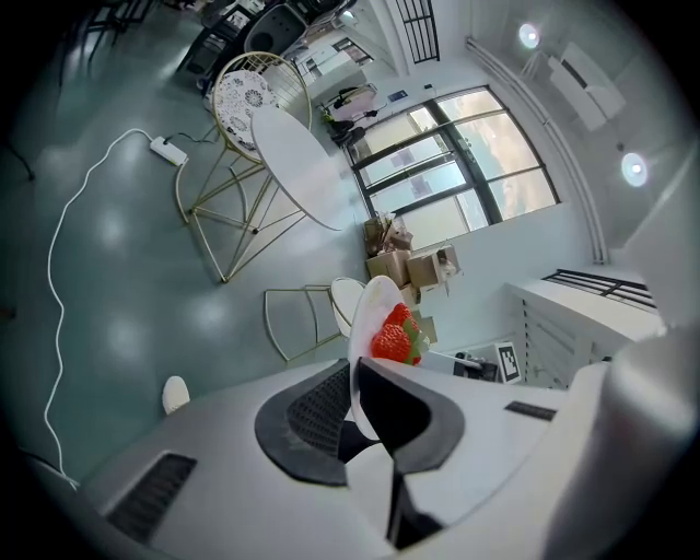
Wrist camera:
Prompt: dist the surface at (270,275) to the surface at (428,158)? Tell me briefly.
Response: Around 418 cm.

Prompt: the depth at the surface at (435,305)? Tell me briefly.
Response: Approximately 330 cm.

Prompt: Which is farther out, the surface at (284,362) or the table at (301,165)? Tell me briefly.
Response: The surface at (284,362), I'd say.

